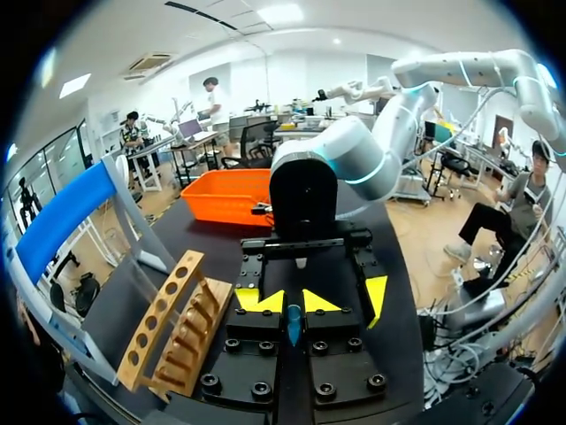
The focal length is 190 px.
Query: Let me know the depth of point (226, 86).
(1) 10.94 m
(2) 6.60 m
(3) 2.40 m
(4) 3.97 m
Result: 4
Query: Give me the range from the camera to point (413, 239).
(1) 1.43 m
(2) 0.74 m
Result: 1
Query: I'd like the distance from the camera to point (393, 212).
(1) 0.93 m
(2) 3.31 m
(3) 1.76 m
(4) 6.25 m
Result: 3
